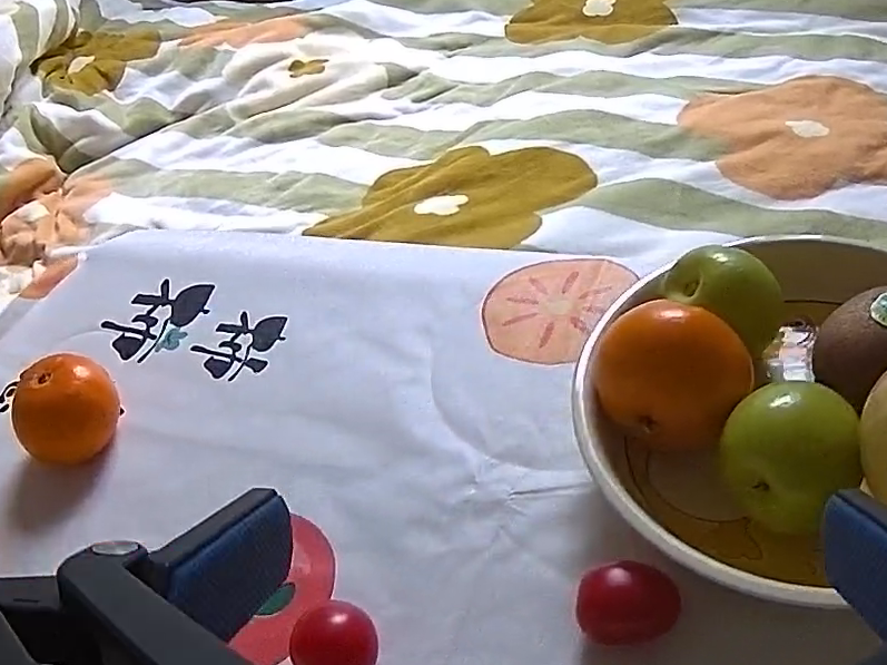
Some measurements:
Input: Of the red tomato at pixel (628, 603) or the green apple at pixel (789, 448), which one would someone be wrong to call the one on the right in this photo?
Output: the red tomato
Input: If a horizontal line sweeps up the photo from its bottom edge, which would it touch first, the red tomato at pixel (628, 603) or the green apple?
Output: the red tomato
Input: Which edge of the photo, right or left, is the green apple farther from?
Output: left
